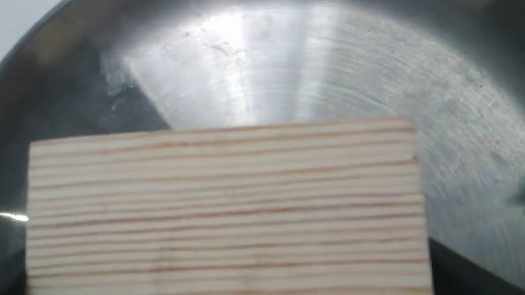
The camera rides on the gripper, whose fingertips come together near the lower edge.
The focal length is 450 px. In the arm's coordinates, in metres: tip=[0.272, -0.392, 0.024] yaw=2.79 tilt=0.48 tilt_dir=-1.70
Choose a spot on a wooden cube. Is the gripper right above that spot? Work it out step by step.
Wooden cube: pixel (230, 266)
Going straight down, the gripper lands at: (234, 283)
Gap right in the picture: about 0.003 m
Gap up in the picture: about 0.009 m
Picture right, in the arm's axes = (cos(yaw), sin(yaw)) = (cos(2.79), sin(2.79)) = (-0.939, 0.344)
Picture up, in the arm's axes = (-sin(yaw), cos(yaw)) = (-0.344, -0.939)
Move = gap right * picture right + gap up * picture up = 0.003 * (-0.939, 0.344) + 0.009 * (-0.344, -0.939) = (-0.006, -0.007) m
Target = tip + move = (0.272, -0.392) + (-0.006, -0.007) = (0.266, -0.399) m
Distance to move = sqrt((-0.006)^2 + (-0.007)^2) = 0.009 m
Lined up (within 0.02 m)? 0.009 < 0.02, so yes
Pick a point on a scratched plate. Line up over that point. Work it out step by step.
Scratched plate: pixel (304, 53)
Going straight down, the gripper lands at: (234, 283)
Gap right in the picture: about 0.022 m
Gap up in the picture: about 0.079 m
Picture right, in the arm's axes = (cos(yaw), sin(yaw)) = (cos(2.79), sin(2.79)) = (-0.939, 0.344)
Picture up, in the arm's axes = (-sin(yaw), cos(yaw)) = (-0.344, -0.939)
Move = gap right * picture right + gap up * picture up = 0.022 * (-0.939, 0.344) + 0.079 * (-0.344, -0.939) = (-0.048, -0.067) m
Target = tip + move = (0.272, -0.392) + (-0.048, -0.067) = (0.224, -0.459) m
Distance to move = sqrt((-0.048)^2 + (-0.067)^2) = 0.082 m
Lined up before moving (within 0.02 m)? 0.082 >= 0.02, so no
